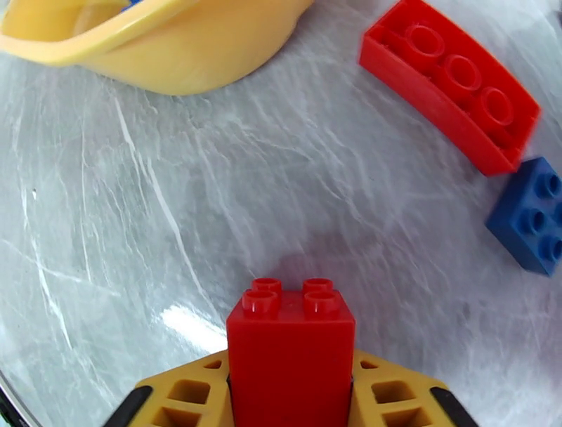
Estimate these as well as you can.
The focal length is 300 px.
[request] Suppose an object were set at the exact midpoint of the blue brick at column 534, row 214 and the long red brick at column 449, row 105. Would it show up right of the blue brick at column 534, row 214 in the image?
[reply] No.
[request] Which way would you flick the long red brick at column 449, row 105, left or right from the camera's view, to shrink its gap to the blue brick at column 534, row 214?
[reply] Right.
